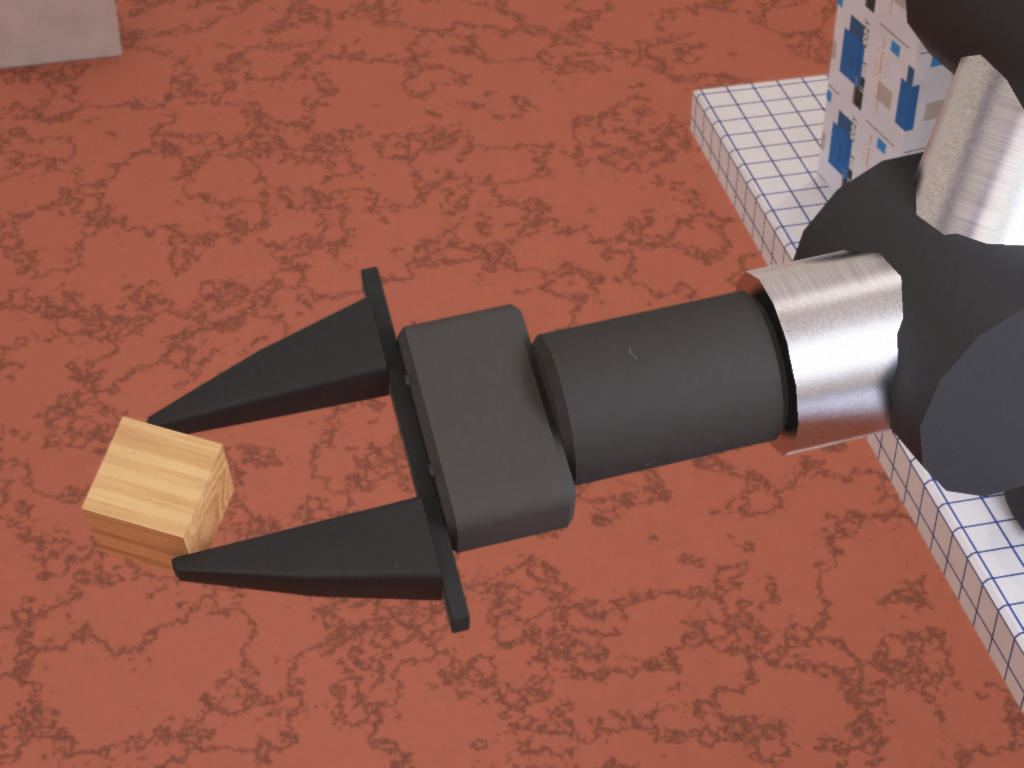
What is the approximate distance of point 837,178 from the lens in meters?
0.984

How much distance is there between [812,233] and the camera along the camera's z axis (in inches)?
25.04

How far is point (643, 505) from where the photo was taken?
80.62 inches

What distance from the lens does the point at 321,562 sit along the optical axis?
0.572 meters

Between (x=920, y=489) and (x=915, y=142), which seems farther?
(x=915, y=142)

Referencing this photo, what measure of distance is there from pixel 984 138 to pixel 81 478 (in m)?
1.637

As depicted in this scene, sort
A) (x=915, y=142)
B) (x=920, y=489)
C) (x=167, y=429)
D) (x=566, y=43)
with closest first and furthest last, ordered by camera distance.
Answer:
1. (x=167, y=429)
2. (x=920, y=489)
3. (x=915, y=142)
4. (x=566, y=43)

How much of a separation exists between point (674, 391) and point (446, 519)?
0.085m

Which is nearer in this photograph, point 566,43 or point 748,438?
point 748,438

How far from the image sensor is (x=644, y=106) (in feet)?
8.943

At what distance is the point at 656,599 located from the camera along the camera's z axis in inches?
76.15

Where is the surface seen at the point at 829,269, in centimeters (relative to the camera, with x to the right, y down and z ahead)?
(10.6, -3.8, 60.6)

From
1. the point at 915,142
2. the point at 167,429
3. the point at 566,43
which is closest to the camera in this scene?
the point at 167,429

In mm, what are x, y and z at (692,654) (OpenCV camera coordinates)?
(186, 279, 1873)

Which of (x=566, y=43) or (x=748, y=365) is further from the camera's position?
(x=566, y=43)

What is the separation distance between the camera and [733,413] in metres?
0.595

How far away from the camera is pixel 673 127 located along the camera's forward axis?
2679 mm

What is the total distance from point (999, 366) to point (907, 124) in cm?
34.8

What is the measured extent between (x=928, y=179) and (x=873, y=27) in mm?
322

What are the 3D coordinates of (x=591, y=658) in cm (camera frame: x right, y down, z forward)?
(8.2, 28.2, 187.0)

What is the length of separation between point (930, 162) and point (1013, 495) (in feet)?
0.731

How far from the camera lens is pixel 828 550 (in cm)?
199.1

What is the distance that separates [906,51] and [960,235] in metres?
0.314
